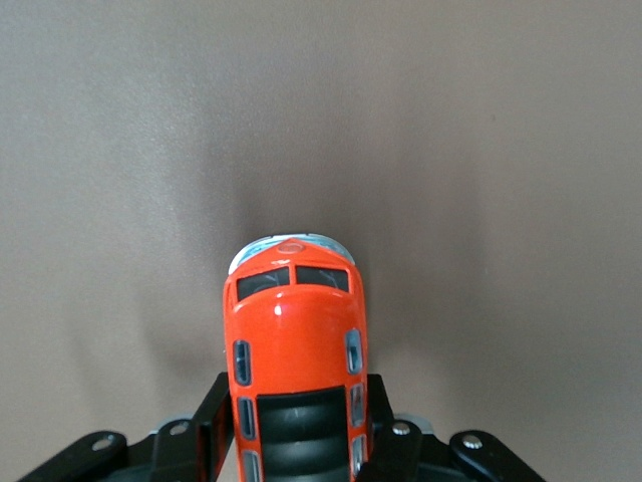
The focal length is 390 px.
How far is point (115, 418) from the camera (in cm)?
16.4
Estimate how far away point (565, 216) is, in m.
0.179
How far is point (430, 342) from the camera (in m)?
0.179
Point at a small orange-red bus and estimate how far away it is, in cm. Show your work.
Location: (293, 291)
Edges: (226, 361), (367, 356)
Size in the image = √((367 - 226)² + (361 - 356)²) = 141 px
Physical size ≈ 4.5 cm
Distance = focal length · physical size / size in the image = 390 · 4.5 / 141 = 12.4 cm
